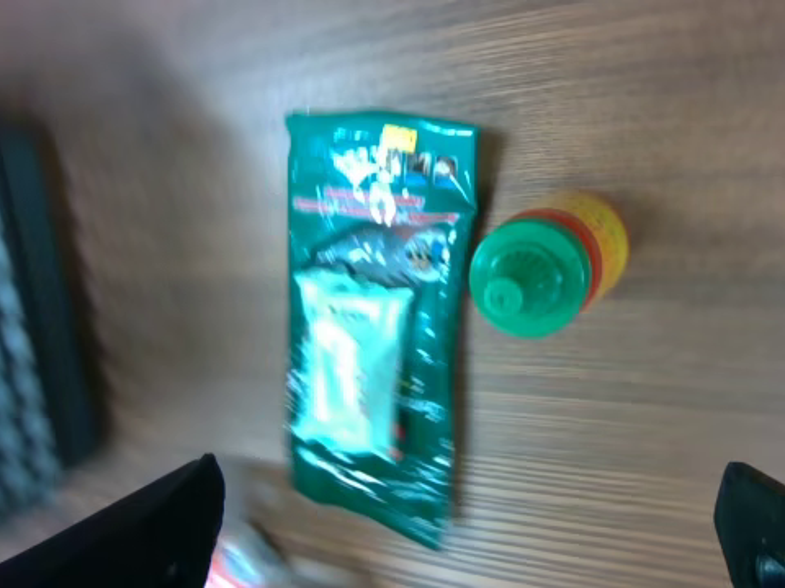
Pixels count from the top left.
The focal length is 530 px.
Getting the packet near (381, 164) to the green lid near (530, 263) means moving it which way on screen, right or left? Format: JSON
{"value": "right"}

When the packet near (381, 164) is moved over to the green lid near (530, 263), does it end up farther from the camera or closer to it? Format: JSON
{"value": "closer"}

To be placed on the green lid near (530, 263), does the packet near (381, 164) have to go down or up in the frame? Format: JSON
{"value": "down"}

